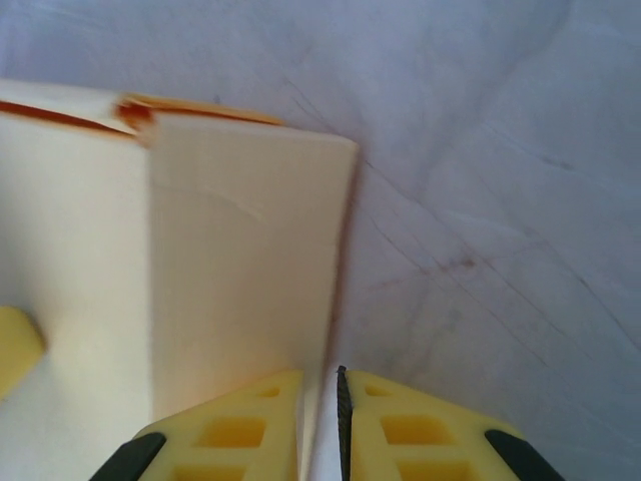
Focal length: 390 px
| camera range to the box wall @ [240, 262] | 3.1 inches |
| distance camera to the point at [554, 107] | 2.5 inches |
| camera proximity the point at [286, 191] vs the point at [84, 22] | the point at [286, 191] |
